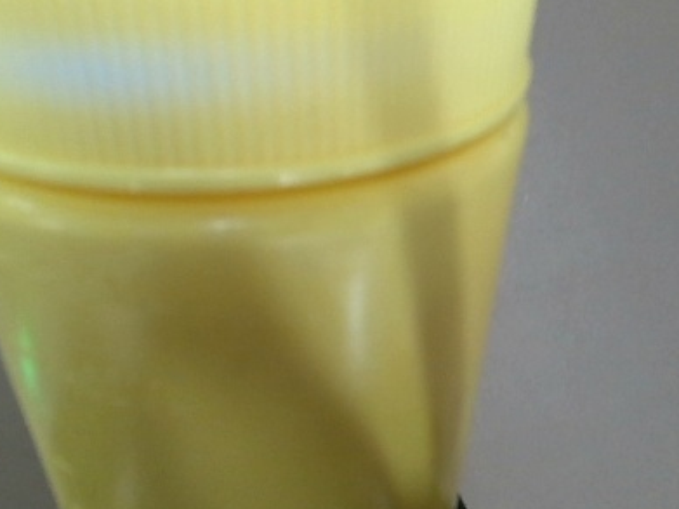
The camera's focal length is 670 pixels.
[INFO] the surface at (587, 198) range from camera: 37.0 centimeters
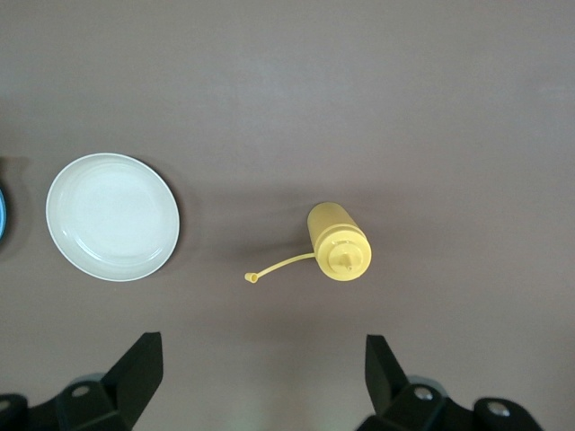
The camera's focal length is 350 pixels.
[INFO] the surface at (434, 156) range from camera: 53.1 centimeters
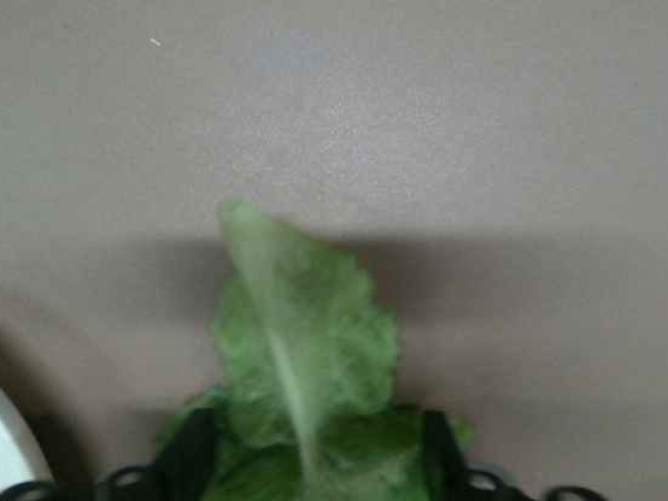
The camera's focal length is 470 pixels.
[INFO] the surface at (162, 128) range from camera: 15.8 centimeters
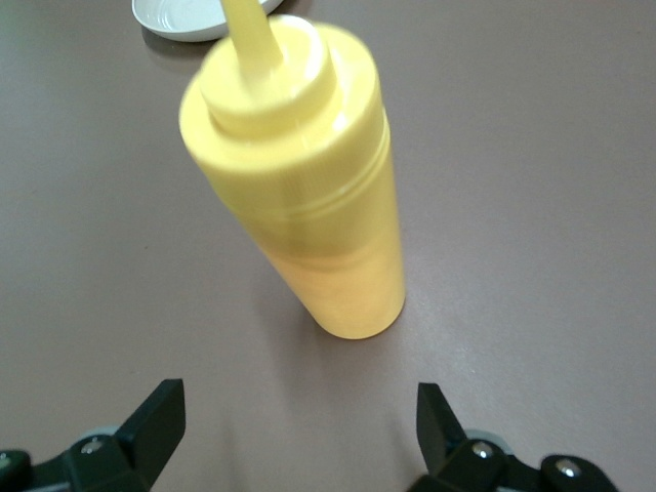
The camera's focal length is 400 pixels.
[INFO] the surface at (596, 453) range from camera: 19.1 centimeters
